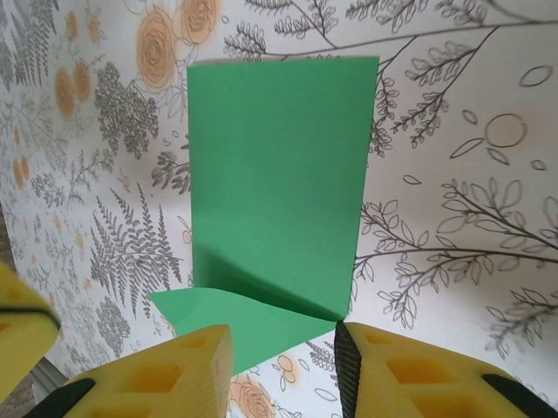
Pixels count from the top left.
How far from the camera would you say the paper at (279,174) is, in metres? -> About 0.142 metres.
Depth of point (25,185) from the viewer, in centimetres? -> It's roughly 41.1 centimetres from the lens.
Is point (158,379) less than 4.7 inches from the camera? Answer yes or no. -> yes
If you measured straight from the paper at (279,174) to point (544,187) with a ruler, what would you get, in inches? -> 3.5 inches or so.
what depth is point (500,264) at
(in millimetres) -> Maybe 94 millimetres.
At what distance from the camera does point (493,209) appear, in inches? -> I'd say 3.7 inches.
